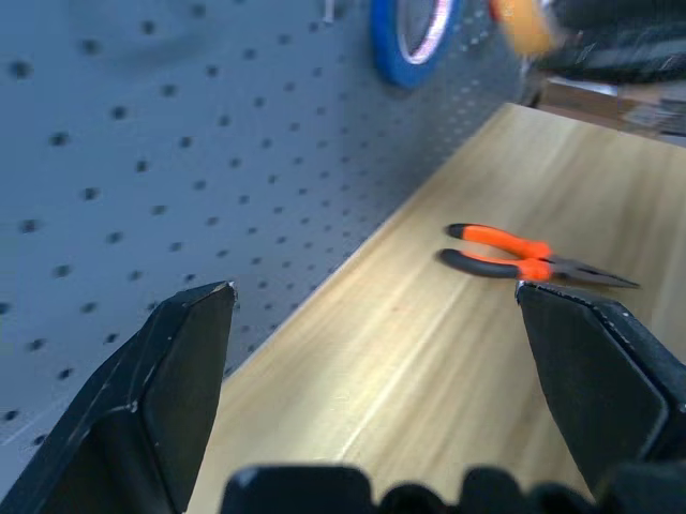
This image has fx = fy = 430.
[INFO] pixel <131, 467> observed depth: 6.2 centimetres
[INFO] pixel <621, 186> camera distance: 45.8 centimetres
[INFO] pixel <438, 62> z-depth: 33.3 centimetres
